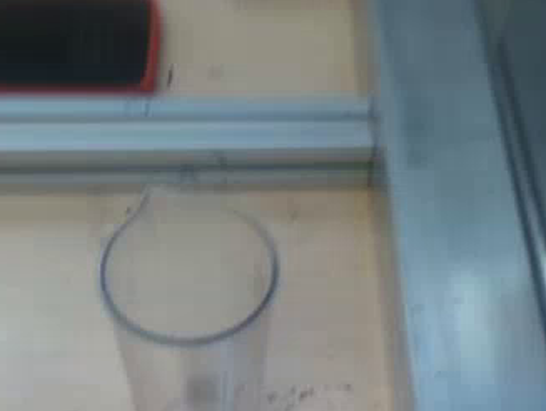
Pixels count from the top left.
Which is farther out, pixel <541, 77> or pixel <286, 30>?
Pixel <286, 30>.
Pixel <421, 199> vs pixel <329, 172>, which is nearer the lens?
Pixel <421, 199>.
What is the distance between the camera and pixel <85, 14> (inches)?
19.5 inches.
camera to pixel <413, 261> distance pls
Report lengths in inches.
14.7 inches.
